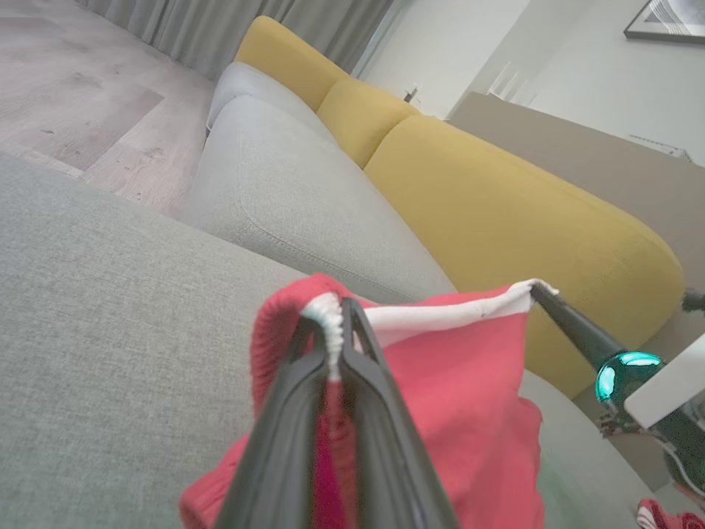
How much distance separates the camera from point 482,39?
182.7 cm

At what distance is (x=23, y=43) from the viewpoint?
4.469 ft

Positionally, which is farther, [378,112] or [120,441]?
[378,112]

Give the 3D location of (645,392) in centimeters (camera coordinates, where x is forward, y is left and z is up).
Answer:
(21.8, -17.7, -7.7)

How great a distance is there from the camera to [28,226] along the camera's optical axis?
0.191 meters

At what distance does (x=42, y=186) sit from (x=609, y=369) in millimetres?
418

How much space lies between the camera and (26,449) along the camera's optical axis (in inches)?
4.32

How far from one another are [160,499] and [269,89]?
187.8 centimetres

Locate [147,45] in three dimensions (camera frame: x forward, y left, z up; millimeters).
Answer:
(2709, 1582, 1698)

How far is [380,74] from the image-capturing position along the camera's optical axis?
108.87 inches

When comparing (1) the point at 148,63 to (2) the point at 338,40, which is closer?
(1) the point at 148,63

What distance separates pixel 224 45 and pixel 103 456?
358.7cm

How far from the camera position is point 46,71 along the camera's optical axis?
4.168 ft

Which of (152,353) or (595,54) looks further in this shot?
(595,54)

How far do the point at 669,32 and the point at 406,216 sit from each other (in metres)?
1.192

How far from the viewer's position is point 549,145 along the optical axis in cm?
125.8

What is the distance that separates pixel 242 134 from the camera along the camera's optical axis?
852mm

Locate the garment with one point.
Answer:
[463,397]
